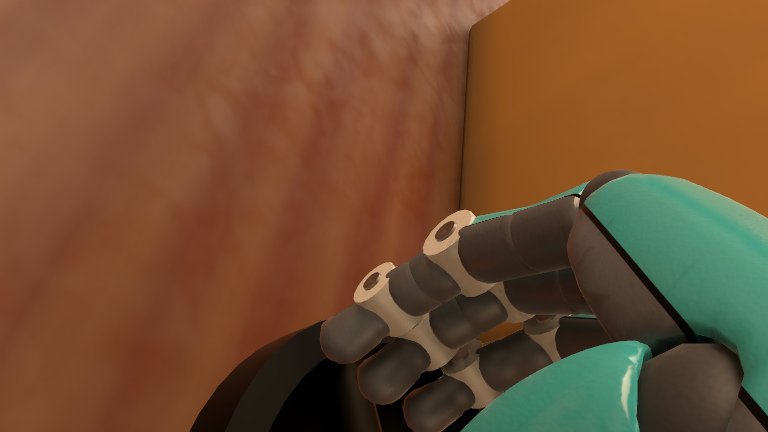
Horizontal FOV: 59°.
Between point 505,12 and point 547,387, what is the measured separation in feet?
2.160

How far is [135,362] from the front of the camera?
0.895 feet

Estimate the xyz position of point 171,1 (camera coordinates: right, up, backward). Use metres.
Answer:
(-0.115, 0.116, -0.370)

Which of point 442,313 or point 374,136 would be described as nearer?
point 442,313

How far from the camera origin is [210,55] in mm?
378

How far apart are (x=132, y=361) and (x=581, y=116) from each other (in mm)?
358

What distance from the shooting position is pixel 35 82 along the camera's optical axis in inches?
11.23

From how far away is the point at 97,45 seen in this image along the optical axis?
319mm

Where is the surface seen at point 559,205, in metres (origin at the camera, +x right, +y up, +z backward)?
(0.024, 0.001, -0.092)

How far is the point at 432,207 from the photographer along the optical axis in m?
0.510

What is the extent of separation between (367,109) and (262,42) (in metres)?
0.098

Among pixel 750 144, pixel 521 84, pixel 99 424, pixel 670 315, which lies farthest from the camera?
pixel 521 84

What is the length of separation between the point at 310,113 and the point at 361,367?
0.324 m

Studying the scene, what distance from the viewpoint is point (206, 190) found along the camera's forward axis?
338mm

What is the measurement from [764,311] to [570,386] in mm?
16

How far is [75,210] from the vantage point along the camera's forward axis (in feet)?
0.910

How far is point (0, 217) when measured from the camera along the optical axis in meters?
0.252

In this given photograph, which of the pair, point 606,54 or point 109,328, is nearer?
point 109,328

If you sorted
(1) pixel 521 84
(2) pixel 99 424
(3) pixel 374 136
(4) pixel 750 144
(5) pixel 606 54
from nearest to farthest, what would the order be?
(2) pixel 99 424
(4) pixel 750 144
(3) pixel 374 136
(5) pixel 606 54
(1) pixel 521 84

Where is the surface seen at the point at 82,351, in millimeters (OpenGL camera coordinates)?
(-113, -51, -258)

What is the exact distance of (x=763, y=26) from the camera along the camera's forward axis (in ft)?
1.410

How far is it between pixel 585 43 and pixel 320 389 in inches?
15.74

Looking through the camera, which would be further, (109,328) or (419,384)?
(419,384)
